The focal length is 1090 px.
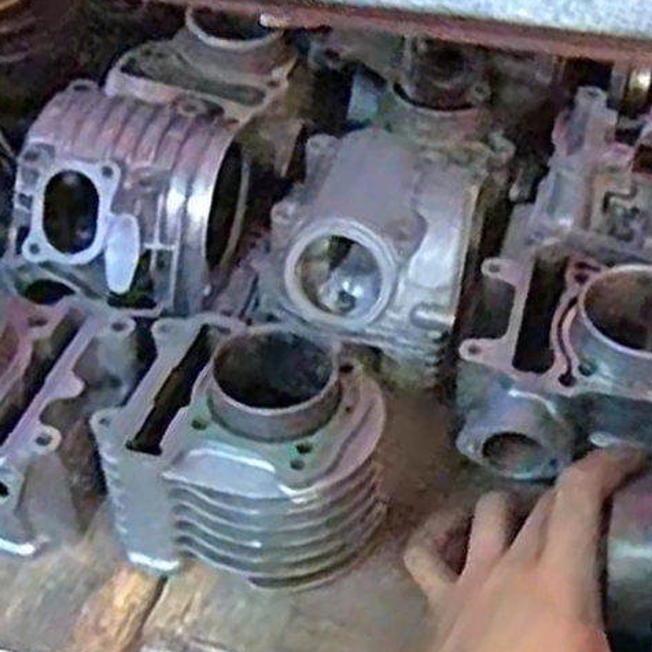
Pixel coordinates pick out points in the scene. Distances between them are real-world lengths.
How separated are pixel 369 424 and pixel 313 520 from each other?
4.9 cm

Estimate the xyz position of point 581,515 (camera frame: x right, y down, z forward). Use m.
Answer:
(0.102, 0.076, 0.430)

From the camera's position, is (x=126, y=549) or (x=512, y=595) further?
(x=126, y=549)

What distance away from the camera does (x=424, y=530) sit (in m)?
0.498

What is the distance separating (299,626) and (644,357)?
0.201m

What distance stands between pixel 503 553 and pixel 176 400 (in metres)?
0.159

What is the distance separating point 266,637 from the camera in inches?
19.03

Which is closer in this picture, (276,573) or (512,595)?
(512,595)

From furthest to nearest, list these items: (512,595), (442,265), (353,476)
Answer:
(442,265) > (353,476) > (512,595)

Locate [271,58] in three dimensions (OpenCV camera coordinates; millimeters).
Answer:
(-34, -168, 685)

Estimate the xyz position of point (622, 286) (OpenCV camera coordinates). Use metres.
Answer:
(0.145, -0.019, 0.524)

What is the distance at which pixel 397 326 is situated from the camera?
55.3cm

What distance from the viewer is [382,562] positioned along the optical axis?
1.661 ft

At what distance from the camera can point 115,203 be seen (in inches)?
22.02

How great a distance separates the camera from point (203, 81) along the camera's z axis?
0.681m

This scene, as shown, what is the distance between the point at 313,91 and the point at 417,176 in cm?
19.7

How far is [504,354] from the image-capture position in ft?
1.697

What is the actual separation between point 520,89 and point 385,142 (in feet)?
0.303

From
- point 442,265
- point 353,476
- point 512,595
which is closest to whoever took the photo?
point 512,595

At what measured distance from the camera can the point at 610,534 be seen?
0.436 m

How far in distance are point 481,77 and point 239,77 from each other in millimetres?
155

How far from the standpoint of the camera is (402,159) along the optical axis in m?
0.571
